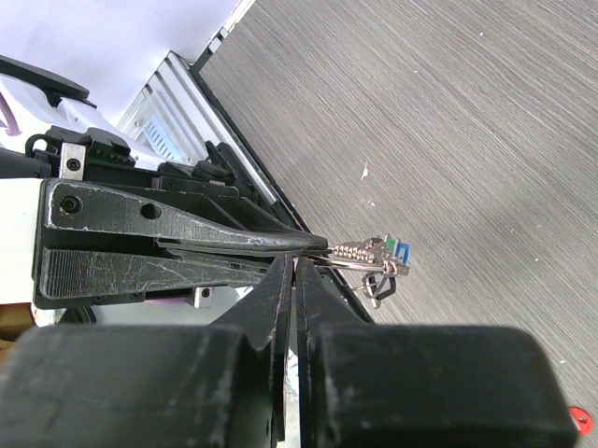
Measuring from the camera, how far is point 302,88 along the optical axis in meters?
0.48

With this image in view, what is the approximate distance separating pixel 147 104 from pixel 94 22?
0.467ft

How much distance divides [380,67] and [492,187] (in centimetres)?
19.1

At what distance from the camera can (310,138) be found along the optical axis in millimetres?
473

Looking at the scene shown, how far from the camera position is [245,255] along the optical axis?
0.564 feet

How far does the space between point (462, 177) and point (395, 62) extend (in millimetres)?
159

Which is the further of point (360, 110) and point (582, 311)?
point (360, 110)

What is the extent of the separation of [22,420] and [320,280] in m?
0.09

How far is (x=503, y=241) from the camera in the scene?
359 millimetres

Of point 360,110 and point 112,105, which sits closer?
point 360,110

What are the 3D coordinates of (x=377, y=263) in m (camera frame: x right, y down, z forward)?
(0.039, 0.020, 0.187)

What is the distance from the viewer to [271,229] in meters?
0.18

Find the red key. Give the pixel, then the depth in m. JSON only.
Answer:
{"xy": [581, 420], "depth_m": 0.030}

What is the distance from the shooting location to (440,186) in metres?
0.39

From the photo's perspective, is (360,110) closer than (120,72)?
Yes

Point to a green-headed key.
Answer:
[390,245]

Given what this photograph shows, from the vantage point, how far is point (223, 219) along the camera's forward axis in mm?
180

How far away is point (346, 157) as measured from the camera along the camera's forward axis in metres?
0.45

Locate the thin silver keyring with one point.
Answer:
(360, 264)

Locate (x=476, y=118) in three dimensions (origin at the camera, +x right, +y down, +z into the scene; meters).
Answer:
(0.183, -0.110, 0.378)
